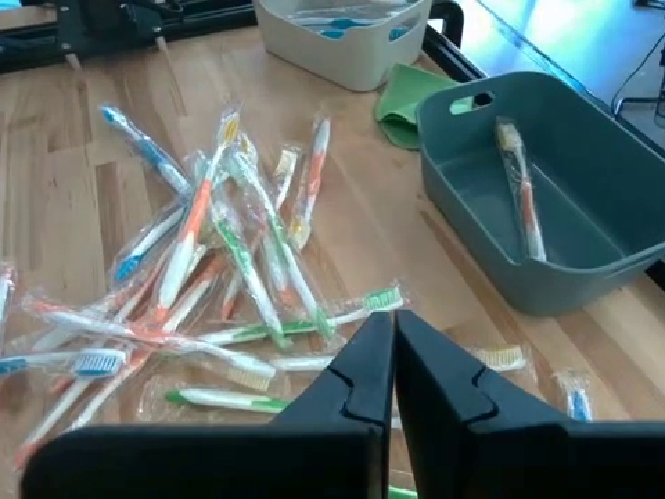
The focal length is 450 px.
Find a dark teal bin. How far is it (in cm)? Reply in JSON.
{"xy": [621, 207], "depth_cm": 36.2}
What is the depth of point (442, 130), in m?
0.406
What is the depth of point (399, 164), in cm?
44.2
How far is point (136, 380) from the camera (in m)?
0.298
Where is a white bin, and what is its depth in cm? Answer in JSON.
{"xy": [353, 60], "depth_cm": 48.3}
